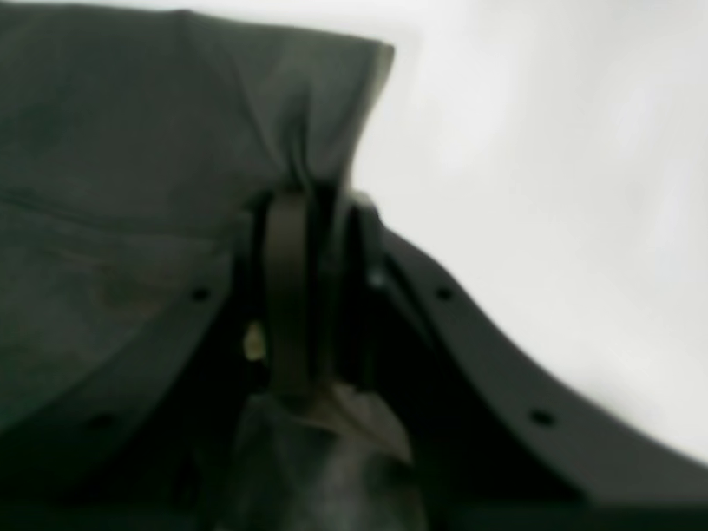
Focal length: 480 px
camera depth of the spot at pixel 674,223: 11.2 cm
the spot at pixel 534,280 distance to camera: 11.7 cm
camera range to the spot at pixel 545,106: 11.4 cm
